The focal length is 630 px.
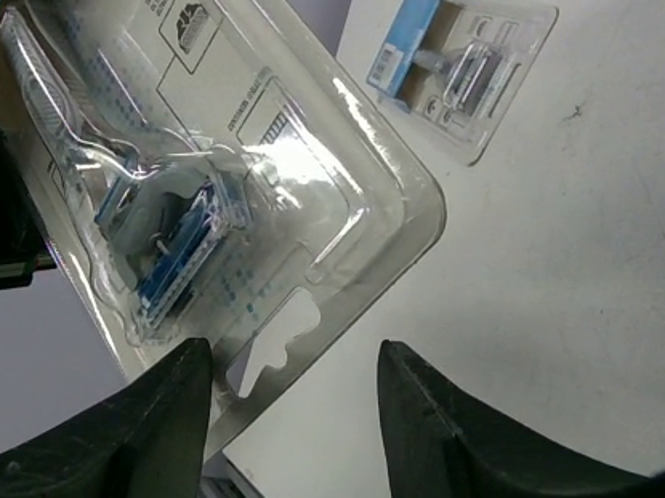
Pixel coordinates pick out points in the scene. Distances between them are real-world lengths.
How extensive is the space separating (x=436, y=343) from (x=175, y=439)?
289 mm

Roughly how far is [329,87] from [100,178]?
0.06 m

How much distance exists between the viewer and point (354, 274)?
0.11 m

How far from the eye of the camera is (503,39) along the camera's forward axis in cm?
41.3

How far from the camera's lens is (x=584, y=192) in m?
0.31

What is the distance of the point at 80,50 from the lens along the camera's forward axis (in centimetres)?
15.2

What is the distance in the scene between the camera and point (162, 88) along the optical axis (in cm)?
13.7

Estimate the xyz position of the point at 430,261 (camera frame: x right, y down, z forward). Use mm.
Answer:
(63, 8, 416)

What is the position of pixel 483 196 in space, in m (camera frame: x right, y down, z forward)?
(0.090, -0.032, 0.386)

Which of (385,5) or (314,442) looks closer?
(314,442)

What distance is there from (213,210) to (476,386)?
0.25 m

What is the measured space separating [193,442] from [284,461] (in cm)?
42.0

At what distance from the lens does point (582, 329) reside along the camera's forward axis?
28.7cm

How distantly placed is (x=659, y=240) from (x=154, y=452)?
240 millimetres

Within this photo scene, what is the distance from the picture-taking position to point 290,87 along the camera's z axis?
0.12 meters

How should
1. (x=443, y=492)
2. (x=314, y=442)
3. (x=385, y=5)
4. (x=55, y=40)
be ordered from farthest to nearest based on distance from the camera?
1. (x=385, y=5)
2. (x=314, y=442)
3. (x=55, y=40)
4. (x=443, y=492)

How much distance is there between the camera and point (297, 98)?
4.55 inches

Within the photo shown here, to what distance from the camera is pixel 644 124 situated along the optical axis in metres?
0.29

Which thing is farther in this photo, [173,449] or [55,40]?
[55,40]

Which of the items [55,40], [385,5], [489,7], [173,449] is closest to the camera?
[173,449]

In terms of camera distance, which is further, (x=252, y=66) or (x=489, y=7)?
(x=489, y=7)

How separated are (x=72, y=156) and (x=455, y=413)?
0.10 m

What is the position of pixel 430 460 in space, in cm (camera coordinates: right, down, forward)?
(1.3, 2.8, 8.5)
